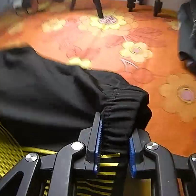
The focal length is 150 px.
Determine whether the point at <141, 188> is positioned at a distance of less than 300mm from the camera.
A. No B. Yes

B. Yes

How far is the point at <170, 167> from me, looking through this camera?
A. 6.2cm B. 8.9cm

A. 6.2cm

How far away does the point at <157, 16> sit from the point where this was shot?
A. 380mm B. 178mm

A. 380mm

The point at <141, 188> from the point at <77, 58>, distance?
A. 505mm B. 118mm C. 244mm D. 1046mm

C. 244mm

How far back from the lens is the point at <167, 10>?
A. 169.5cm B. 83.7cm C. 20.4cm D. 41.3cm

D. 41.3cm

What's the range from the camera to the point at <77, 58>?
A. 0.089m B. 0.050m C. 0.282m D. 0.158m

C. 0.282m

